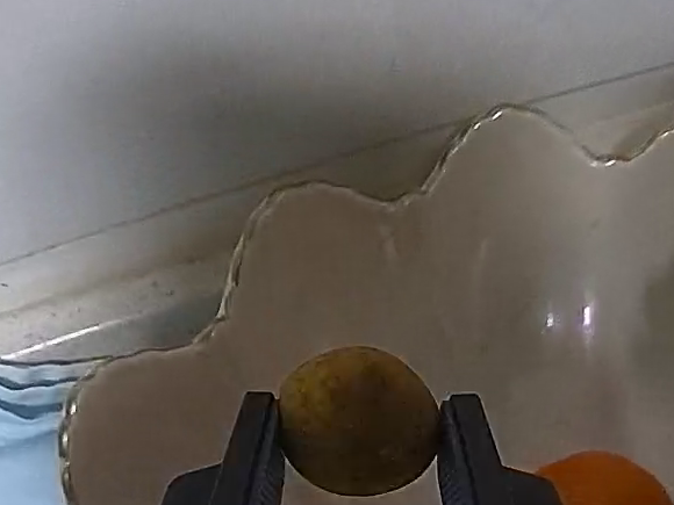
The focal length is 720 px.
would the small brown round fruit at [358, 420] travel farther from the camera or closer to it on its way to the white scalloped bowl at [565, 285]?
Farther
The white scalloped bowl at [565, 285] remains still. In the picture, must the small brown round fruit at [358, 420] travel down or up to get to it?
Up
Moving the white scalloped bowl at [565, 285] horizontally to reach the small brown round fruit at [358, 420]: right or left?
Left
Is the gripper opening of 1 centimeter wide enough to fit around the small brown round fruit at [358, 420]? Write 1 for yes and 0 for no.
0
